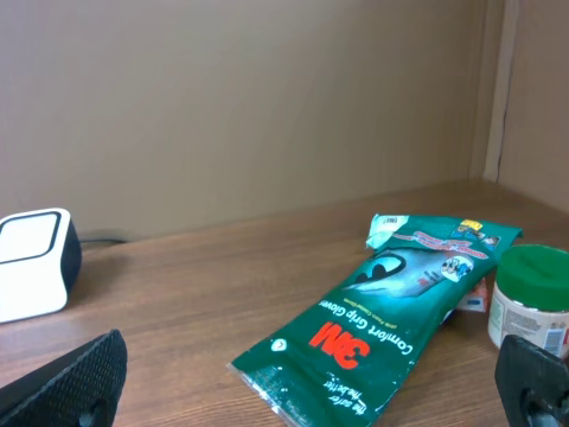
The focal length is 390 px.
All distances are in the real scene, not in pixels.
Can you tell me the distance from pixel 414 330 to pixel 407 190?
0.418 metres

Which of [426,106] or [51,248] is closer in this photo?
[51,248]

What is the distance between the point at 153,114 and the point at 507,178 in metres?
0.609

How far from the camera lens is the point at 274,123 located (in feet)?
1.963

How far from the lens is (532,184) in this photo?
2.033 feet

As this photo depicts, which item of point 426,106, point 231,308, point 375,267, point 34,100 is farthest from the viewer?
point 426,106

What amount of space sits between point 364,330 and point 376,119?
39.9 centimetres

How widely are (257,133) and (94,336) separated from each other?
0.349m

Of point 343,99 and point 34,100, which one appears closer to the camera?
point 34,100

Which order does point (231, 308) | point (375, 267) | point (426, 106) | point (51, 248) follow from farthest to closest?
point (426, 106) > point (51, 248) > point (231, 308) > point (375, 267)

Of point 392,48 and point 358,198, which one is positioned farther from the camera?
point 358,198

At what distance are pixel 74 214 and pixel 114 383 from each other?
1.854 feet

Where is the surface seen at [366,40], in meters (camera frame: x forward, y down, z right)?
(0.579, -0.264, 0.127)

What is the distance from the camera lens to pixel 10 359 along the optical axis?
0.401 m

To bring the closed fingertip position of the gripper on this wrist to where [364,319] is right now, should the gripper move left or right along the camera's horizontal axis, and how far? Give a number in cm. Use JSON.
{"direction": "right", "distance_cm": 6.8}

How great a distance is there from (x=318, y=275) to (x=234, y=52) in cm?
33.2

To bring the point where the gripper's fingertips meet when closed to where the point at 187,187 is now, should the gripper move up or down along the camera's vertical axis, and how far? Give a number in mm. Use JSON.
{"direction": "up", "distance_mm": 74}

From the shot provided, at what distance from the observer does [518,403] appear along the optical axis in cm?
8.2

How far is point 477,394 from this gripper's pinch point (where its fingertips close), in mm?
273

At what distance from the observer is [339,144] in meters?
0.634

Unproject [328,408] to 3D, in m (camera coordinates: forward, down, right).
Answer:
(0.290, 0.148, 0.034)

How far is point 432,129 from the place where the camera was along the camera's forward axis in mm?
661

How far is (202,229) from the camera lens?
63.5 cm

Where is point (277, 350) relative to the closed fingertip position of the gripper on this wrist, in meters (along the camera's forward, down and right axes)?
(0.262, 0.092, -0.012)

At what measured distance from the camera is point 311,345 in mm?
346

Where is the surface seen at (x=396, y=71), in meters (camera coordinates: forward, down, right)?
(0.606, -0.229, 0.182)

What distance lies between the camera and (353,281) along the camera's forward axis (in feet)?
1.311
